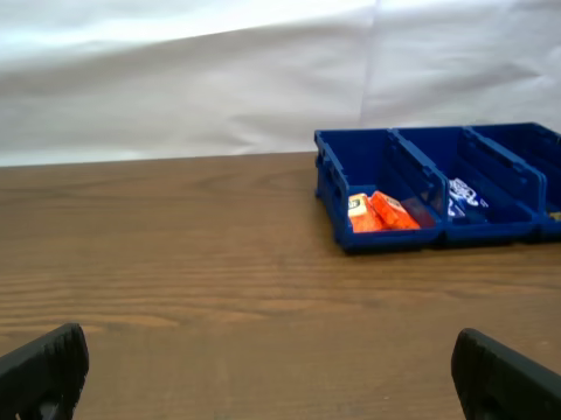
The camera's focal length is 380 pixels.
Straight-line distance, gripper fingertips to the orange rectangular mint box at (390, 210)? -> The gap is 0.325 meters.
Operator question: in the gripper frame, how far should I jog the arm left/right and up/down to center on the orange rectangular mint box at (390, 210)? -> The in-plane displacement from the gripper axis to the orange rectangular mint box at (390, 210) amounts to 0.115 meters right and 0.100 meters down.
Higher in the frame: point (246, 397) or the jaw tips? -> The jaw tips are higher in the frame.
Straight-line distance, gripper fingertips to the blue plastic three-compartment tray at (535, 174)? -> The gap is 0.387 meters.
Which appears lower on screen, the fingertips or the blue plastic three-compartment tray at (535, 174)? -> In the 2D image, the fingertips appear lower than the blue plastic three-compartment tray at (535, 174).
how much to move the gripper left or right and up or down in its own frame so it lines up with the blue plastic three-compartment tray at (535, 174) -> Move the gripper 0.249 meters right and 0.058 meters down.
